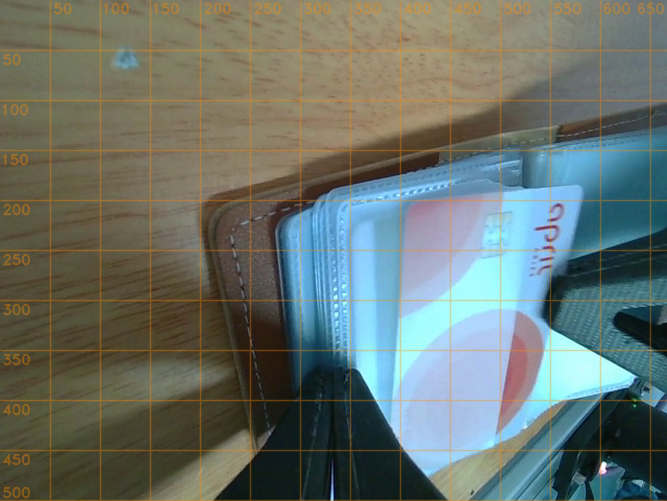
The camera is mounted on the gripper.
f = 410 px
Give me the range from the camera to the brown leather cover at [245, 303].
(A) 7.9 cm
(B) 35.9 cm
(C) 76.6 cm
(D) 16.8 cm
A

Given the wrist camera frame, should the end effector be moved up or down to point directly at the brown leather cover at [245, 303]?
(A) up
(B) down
A

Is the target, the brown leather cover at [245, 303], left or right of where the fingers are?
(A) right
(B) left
B

